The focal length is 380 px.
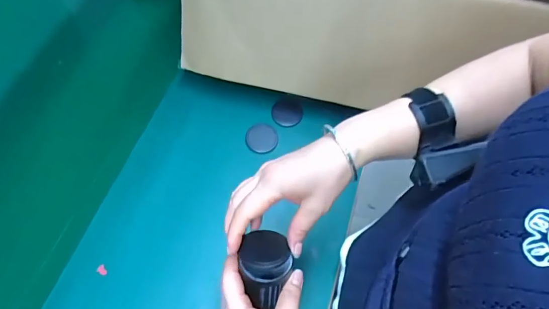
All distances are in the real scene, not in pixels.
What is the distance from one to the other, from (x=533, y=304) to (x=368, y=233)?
0.286 meters

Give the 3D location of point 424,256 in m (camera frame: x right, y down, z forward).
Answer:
(0.109, 0.074, 0.277)

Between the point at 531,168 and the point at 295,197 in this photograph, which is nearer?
the point at 531,168

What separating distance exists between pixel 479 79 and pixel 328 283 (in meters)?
0.316

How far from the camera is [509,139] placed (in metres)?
0.211

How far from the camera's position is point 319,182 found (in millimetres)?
330

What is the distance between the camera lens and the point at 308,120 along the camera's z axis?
60.0 cm

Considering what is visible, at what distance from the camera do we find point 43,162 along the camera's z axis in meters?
0.928

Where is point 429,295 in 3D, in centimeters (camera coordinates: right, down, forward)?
(10.2, 9.3, 25.2)

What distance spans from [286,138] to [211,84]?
146 mm

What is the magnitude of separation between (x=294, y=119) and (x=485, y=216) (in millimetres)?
422

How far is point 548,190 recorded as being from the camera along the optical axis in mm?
180

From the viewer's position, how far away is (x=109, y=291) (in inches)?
19.43

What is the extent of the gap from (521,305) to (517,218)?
0.042 m

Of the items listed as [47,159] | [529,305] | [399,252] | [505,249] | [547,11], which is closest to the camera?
[529,305]

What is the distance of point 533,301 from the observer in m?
0.157

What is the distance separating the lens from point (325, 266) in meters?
0.524

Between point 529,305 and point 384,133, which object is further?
point 384,133

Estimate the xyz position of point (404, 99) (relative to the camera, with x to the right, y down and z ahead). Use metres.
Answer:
(0.124, -0.052, 0.365)

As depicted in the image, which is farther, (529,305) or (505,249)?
(505,249)

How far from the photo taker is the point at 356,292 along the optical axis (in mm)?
363

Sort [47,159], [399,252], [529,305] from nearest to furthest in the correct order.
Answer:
[529,305]
[399,252]
[47,159]

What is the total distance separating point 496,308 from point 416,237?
0.133 meters
